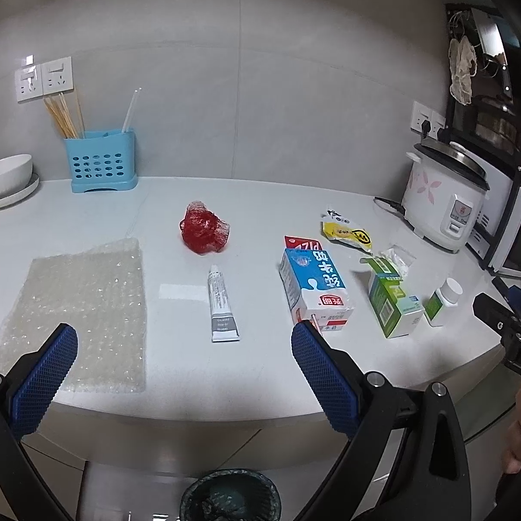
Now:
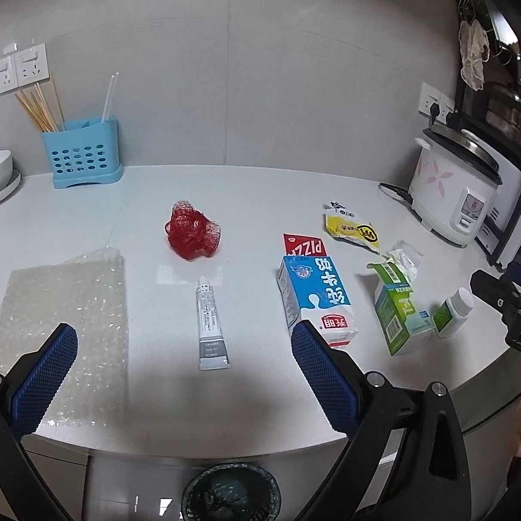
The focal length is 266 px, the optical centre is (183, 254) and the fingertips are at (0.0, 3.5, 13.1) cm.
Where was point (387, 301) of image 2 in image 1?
[379, 288]
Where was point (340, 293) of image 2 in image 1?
[336, 279]
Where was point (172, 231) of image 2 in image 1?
[186, 228]
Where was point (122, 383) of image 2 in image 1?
[140, 352]
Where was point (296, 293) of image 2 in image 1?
[297, 277]
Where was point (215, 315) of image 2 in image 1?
[225, 296]
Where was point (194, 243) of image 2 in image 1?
[205, 238]
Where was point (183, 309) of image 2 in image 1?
[196, 292]
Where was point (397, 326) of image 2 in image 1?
[389, 309]
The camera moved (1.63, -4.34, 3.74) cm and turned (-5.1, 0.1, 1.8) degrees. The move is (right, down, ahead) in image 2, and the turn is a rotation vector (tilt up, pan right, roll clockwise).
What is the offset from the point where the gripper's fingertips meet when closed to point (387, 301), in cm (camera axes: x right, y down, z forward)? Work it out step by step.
Match in image 1: (379, 288)
Lens distortion: too large to triangulate
Depth by eye ≈ 24.0 cm
Right of the camera ≈ 23.9 cm
Down from the camera ≈ 5.5 cm
From the fingertips = (right, down, depth) − fingertips = (23.9, 5.5, 24.0) − (0.0, 3.5, 13.1) = (23.9, 2.0, 10.9) cm
Between the fingers? no
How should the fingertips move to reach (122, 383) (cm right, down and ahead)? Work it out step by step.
Match in image 1: (140, 352)
Lens distortion: too large to triangulate
Depth by eye ≈ 22.5 cm
Right of the camera ≈ -5.8 cm
Down from the camera ≈ 12.1 cm
From the fingertips = (right, down, depth) − fingertips = (-5.8, 12.1, 22.5) − (0.0, 3.5, 13.1) = (-5.8, 8.6, 9.4) cm
Between the fingers? no
